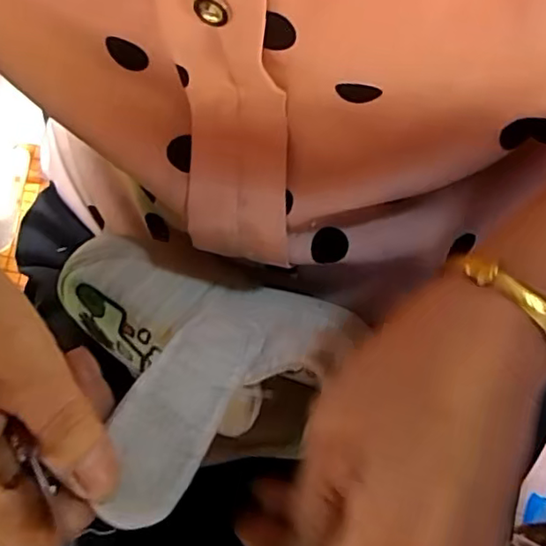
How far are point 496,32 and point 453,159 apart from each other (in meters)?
0.068

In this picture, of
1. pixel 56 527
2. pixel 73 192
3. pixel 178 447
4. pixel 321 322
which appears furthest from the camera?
pixel 73 192

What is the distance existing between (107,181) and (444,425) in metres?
0.228

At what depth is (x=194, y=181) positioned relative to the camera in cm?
24.0

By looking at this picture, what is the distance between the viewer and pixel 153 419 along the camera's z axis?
20.9 cm

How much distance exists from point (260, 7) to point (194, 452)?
0.146m

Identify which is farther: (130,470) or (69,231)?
(69,231)

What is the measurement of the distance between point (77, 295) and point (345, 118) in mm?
143

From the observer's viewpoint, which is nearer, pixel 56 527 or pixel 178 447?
pixel 56 527

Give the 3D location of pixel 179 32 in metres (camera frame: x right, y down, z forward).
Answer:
(-0.031, -0.081, 0.201)

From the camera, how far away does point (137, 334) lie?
0.876 ft

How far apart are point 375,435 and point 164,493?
0.246 feet

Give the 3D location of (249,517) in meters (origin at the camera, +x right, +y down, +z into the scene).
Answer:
(-0.009, 0.093, 0.234)

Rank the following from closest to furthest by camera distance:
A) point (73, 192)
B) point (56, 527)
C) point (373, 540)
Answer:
point (373, 540) < point (56, 527) < point (73, 192)

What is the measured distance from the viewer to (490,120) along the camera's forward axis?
22.6cm

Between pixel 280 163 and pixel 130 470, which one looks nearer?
pixel 130 470

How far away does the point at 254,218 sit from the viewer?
0.238 meters

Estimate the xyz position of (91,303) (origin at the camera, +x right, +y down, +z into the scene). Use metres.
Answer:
(-0.082, 0.014, 0.273)

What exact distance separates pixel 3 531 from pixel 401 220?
0.629ft

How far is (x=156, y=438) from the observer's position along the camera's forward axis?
0.208 meters

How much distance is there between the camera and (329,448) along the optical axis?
0.188 m

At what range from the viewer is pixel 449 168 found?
0.790 feet

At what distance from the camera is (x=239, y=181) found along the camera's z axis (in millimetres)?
239
